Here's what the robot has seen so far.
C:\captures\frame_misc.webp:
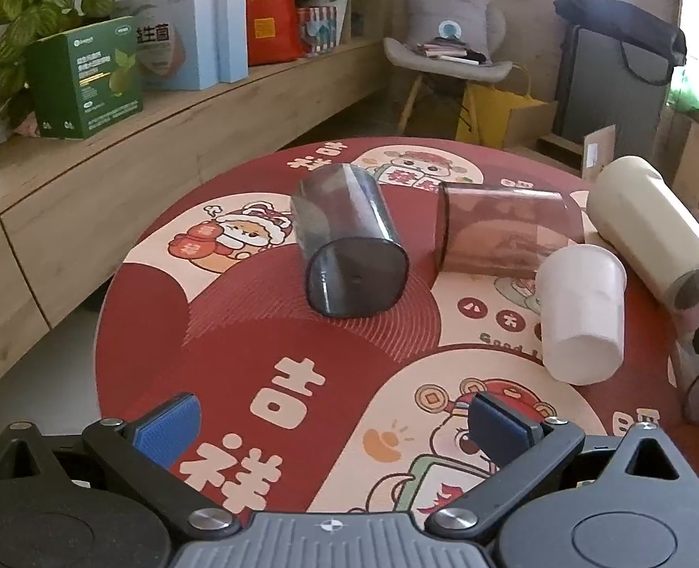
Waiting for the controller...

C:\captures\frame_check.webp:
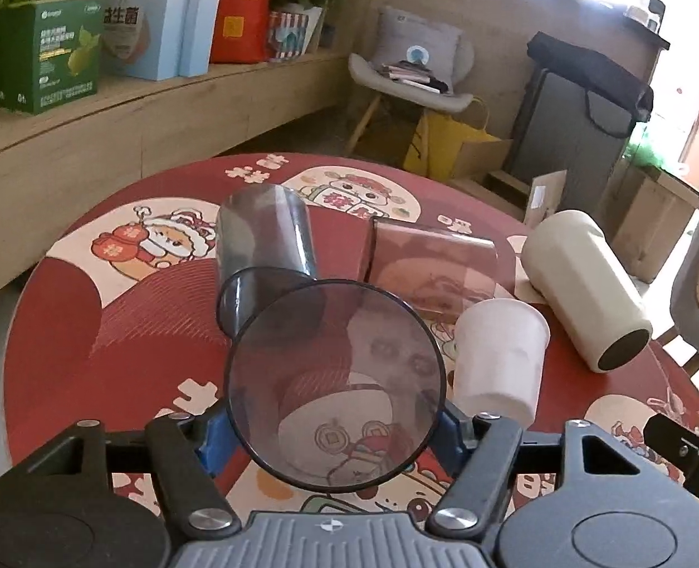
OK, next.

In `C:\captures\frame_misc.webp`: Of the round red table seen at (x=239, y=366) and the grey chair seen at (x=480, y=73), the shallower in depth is the round red table.
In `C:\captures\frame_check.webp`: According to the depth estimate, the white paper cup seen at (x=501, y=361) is 22.0 cm from the camera.
